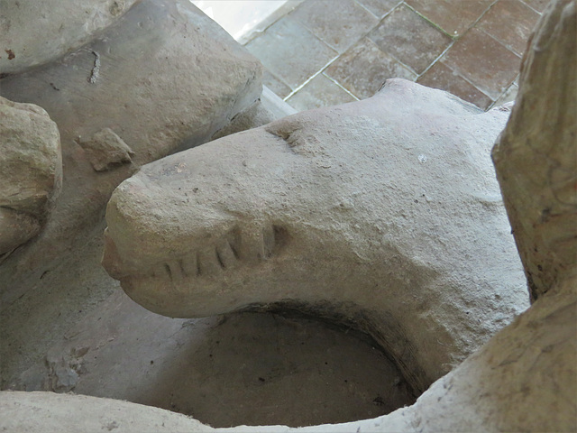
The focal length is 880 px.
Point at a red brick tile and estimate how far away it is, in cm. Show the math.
Location: (366, 69)
Edges: (325, 71), (412, 71)
Size in the image = 412 - 325 = 87 px
Actual size ≈ 24.0 cm
Distance = focal length · actual size / size in the image = 880 · 24.0 / 87 = 242.8 cm
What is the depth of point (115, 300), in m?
1.600
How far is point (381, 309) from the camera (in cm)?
140.4
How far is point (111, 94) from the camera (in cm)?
157.1
